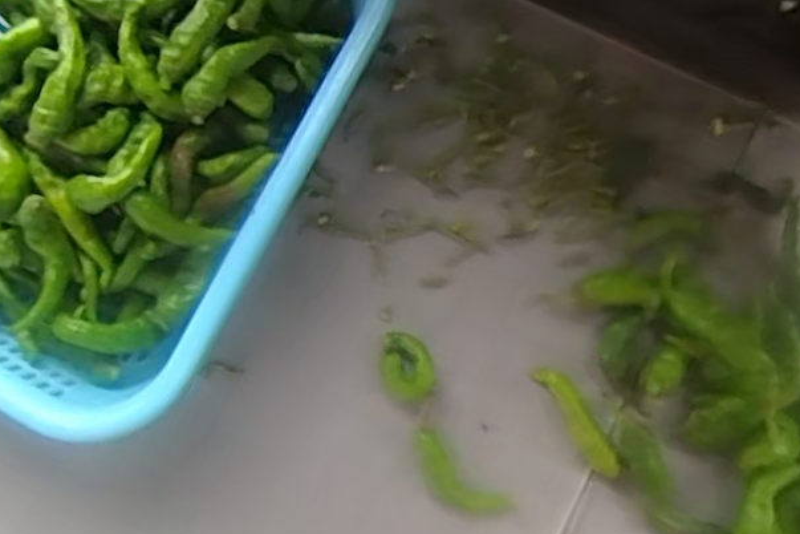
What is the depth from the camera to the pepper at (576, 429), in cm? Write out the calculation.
Edges: (545, 367), (613, 480)
Real span parallel to the image plane ≈ 8.0 cm
Span in pixels = sqrt((613 - 545)^2 + (480 - 367)^2) = 132 px
Focal length ≈ 880 px
Depth = focal length * real span / span in pixels = 880 * 8.0 / 132 = 53.3 cm
